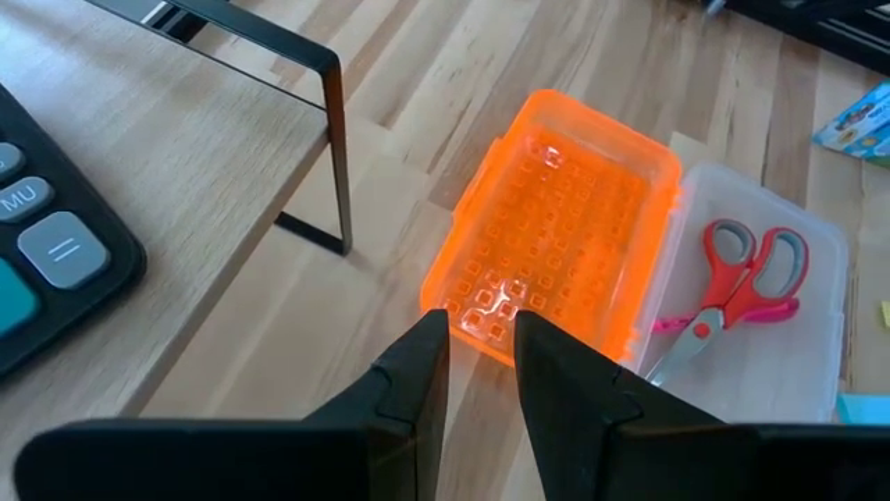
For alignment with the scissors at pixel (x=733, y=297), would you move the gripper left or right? right
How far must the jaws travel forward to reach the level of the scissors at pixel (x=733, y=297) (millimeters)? approximately 202 mm
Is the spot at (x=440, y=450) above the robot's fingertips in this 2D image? no
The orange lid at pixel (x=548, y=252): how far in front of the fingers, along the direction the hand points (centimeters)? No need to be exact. approximately 23 cm
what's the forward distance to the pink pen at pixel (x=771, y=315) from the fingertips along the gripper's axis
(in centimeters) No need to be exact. approximately 20 cm
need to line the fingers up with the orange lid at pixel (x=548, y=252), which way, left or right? right
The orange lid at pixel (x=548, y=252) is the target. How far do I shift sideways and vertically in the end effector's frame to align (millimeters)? right by 66 mm / down by 60 mm
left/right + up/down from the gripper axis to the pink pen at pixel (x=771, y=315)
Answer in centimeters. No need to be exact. right by 23 cm / down by 10 cm
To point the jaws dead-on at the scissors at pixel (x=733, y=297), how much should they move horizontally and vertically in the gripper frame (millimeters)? right by 198 mm / down by 85 mm
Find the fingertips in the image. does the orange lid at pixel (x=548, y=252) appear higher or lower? higher
